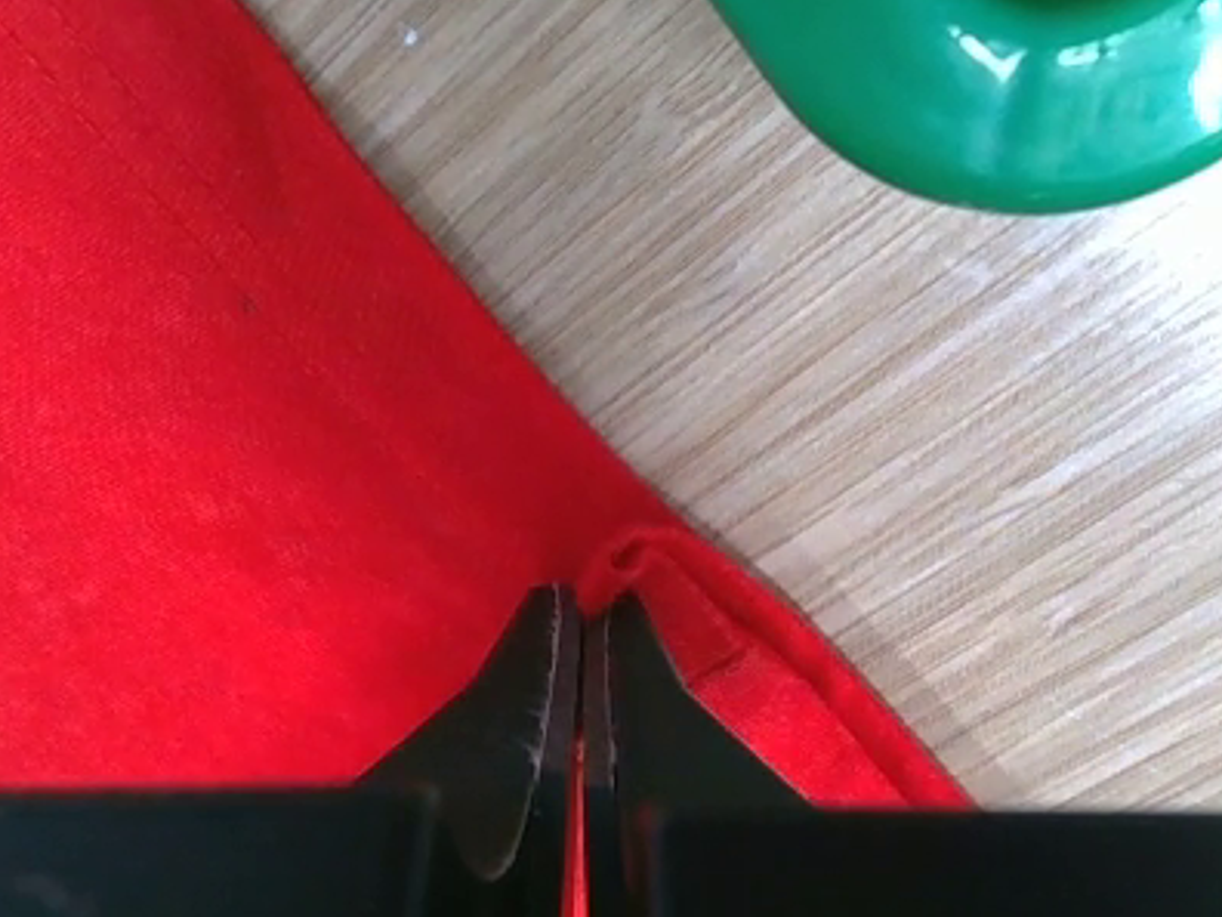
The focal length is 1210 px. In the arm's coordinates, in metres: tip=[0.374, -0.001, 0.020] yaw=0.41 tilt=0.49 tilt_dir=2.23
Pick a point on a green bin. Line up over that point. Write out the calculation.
Green bin: pixel (850, 16)
Spot straight below the gripper: (591, 598)
Error right in the picture ~ 0.023 m
Error up in the picture ~ 0.072 m
Picture right, in the arm's axes = (cos(yaw), sin(yaw)) = (cos(0.41), sin(0.41)) = (0.917, 0.399)
Picture up, in the arm's axes = (-sin(yaw), cos(yaw)) = (-0.399, 0.917)
Move = error right * picture right + error up * picture up = 0.023 * (0.917, 0.399) + 0.072 * (-0.399, 0.917) = (-0.008, 0.075) m
New position = tip + move = (0.374, -0.001) + (-0.008, 0.075) = (0.366, 0.074) m
Distance to move = sqrt((-0.008)**2 + 0.075**2) = 0.075 m
Already lined up (within 0.02 m)? 0.075 >= 0.02, so no
